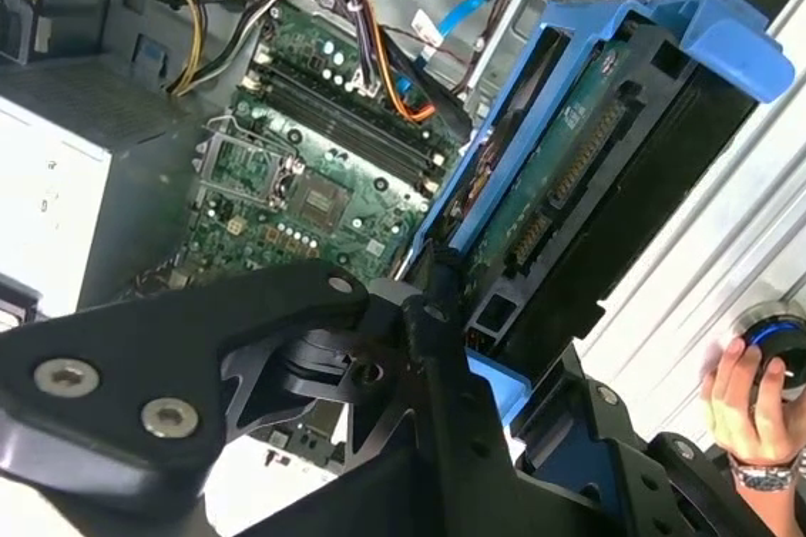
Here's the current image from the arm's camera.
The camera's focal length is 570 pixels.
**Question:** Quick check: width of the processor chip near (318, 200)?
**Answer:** ~43mm

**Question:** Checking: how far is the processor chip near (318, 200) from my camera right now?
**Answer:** ~460mm

